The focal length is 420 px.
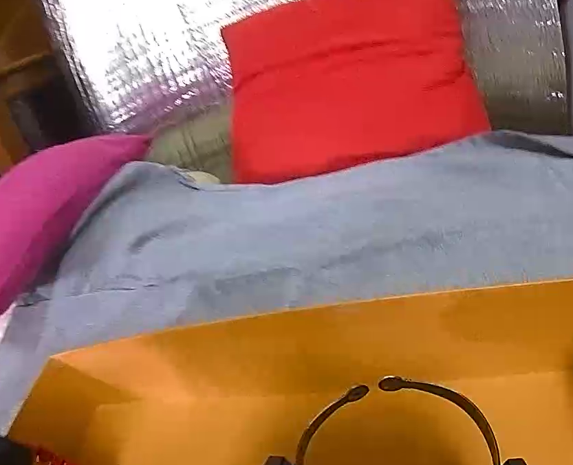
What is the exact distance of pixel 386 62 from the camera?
60.6cm

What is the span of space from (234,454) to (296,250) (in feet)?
0.66

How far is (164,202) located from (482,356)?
475 millimetres

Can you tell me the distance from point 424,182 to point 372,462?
1.029ft

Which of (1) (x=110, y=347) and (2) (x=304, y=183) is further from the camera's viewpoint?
(2) (x=304, y=183)

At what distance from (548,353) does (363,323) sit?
9.2cm

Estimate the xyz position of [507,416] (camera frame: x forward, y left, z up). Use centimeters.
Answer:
(16.4, -10.3, -8.4)

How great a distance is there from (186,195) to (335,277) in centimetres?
32.8

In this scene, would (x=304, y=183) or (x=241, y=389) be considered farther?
(x=304, y=183)

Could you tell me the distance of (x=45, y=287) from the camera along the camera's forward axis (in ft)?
1.72

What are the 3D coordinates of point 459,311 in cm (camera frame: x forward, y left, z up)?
(16.9, -7.4, -3.3)

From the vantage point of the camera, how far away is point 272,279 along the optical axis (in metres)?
0.35

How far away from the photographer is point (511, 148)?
1.474 feet

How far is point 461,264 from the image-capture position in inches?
10.86

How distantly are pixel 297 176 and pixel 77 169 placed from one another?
0.32 m

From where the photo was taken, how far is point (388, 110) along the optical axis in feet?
1.93

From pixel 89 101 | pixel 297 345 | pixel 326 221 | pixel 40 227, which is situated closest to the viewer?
pixel 297 345

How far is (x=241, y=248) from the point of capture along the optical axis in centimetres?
42.6

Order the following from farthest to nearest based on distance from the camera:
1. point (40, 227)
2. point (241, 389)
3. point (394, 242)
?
point (40, 227) > point (394, 242) > point (241, 389)

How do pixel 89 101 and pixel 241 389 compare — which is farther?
pixel 89 101

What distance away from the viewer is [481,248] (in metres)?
0.28

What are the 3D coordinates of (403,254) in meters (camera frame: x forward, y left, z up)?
(0.311, -0.088, -0.016)

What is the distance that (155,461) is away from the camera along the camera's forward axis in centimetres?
23.3
